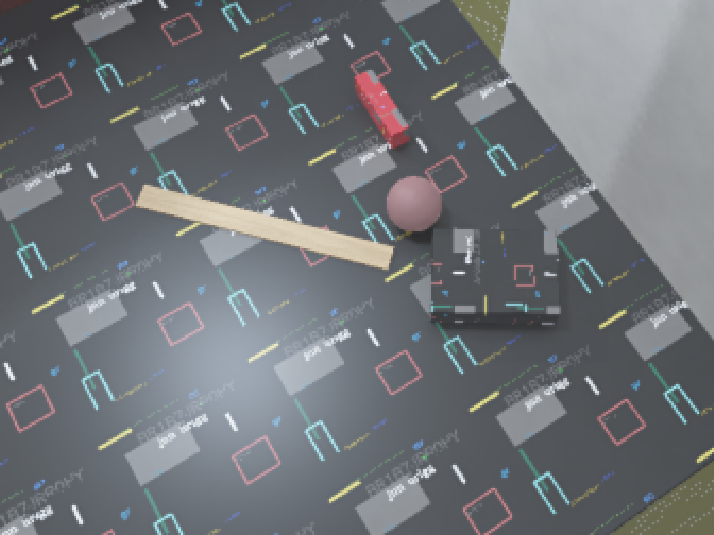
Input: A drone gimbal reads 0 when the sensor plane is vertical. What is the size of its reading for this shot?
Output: 69°
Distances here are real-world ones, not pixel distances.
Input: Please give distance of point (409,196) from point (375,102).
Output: 5.1 inches
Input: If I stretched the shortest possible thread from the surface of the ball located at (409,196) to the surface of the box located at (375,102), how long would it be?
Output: 2.1 inches
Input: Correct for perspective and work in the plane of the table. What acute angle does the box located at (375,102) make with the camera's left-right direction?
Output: 61°
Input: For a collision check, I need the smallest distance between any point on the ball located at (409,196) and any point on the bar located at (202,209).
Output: 0.8 inches
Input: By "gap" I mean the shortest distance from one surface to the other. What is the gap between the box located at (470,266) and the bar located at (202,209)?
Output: 1.5 inches
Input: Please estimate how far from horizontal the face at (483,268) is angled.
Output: 0°
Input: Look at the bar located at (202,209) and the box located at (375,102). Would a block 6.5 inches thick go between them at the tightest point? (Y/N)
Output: N
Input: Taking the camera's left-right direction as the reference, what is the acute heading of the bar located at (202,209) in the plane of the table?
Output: 16°
